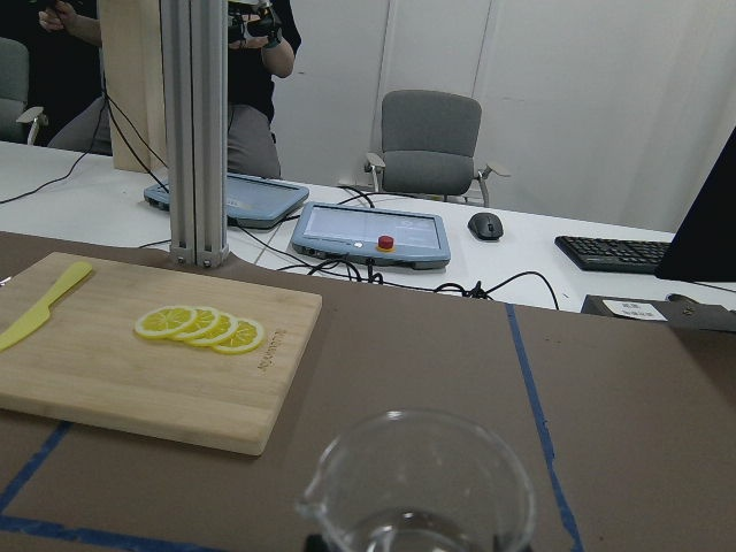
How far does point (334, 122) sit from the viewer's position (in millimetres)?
2495

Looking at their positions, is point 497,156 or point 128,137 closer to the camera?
point 128,137

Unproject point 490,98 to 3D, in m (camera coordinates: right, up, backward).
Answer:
(0.546, 0.795, -2.401)

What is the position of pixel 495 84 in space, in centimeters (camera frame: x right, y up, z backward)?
(56.1, 84.8, -237.5)

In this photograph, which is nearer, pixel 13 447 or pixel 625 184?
pixel 13 447

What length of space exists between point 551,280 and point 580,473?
0.614 metres

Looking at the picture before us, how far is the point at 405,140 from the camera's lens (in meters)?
2.272

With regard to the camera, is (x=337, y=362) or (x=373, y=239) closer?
(x=337, y=362)

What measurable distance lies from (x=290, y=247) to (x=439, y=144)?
1.464 meters

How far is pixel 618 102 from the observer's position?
2378 mm

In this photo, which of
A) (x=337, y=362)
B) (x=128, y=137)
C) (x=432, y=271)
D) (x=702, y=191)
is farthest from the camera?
(x=128, y=137)

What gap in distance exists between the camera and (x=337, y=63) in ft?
7.799

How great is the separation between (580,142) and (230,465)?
8.019ft

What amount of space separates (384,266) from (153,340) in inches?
20.80

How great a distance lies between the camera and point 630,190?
254.8cm

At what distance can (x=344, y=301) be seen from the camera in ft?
2.122

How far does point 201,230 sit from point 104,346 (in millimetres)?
201

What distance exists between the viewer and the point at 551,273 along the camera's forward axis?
103.8 centimetres

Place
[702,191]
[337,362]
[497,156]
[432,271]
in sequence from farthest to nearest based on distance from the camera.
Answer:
[497,156] > [432,271] > [702,191] > [337,362]

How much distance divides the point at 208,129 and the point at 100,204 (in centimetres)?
62.6

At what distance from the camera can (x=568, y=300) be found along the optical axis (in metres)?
0.942

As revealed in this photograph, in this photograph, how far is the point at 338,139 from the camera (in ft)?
8.298

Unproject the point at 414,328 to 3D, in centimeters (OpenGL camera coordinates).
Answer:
(5.2, -6.2, -61.3)
